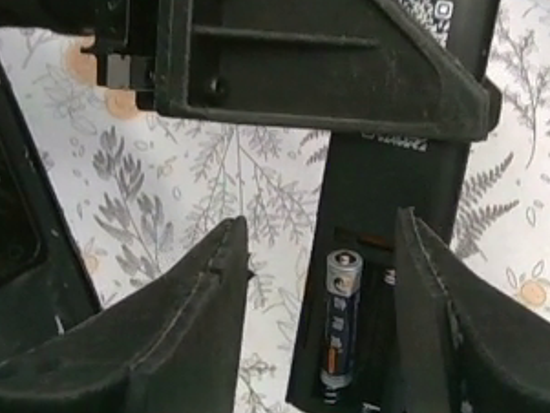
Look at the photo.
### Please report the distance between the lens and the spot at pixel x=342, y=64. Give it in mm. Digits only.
187

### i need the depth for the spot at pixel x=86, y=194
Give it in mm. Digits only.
420

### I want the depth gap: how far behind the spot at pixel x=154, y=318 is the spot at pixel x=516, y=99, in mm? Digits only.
301

